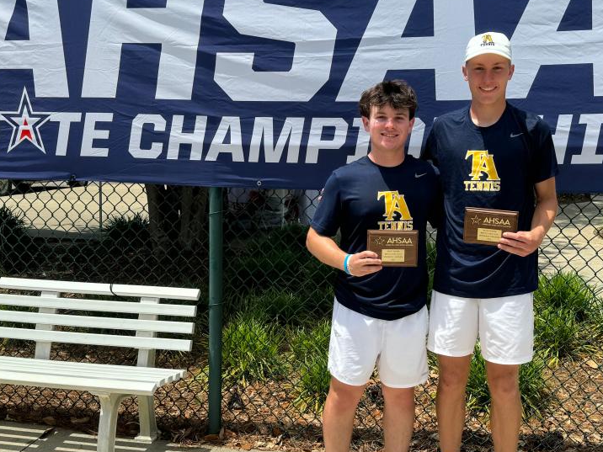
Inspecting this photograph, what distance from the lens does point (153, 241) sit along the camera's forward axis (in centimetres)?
682

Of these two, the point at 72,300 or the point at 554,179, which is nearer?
the point at 554,179

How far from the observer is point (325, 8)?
131 inches

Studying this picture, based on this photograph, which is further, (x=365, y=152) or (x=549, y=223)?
(x=365, y=152)

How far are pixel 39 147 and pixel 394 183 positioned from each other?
214 centimetres

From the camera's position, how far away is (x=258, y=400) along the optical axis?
394cm

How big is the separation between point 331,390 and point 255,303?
2.42m

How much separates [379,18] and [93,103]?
1.56m

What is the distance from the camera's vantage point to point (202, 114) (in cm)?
347

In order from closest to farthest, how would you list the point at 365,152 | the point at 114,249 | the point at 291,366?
the point at 365,152
the point at 291,366
the point at 114,249

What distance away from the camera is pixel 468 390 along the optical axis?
3.65m

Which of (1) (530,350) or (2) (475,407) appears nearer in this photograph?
(1) (530,350)

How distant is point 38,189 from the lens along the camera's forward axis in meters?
7.68

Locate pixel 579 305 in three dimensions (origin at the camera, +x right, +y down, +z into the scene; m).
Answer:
(2.12, 0.61, 5.04)

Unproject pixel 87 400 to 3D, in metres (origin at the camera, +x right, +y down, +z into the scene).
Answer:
(-1.25, 1.02, 4.04)

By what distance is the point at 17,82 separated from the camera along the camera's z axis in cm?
374

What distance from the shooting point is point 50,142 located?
12.1 feet

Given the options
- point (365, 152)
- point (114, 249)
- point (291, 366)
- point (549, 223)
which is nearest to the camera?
point (549, 223)

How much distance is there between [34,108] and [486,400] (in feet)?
9.56

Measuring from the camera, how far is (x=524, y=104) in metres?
3.11

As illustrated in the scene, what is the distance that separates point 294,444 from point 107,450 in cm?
91

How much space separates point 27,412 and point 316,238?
7.44 ft

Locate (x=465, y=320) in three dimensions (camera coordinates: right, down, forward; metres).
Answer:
(0.64, 0.37, 2.59)
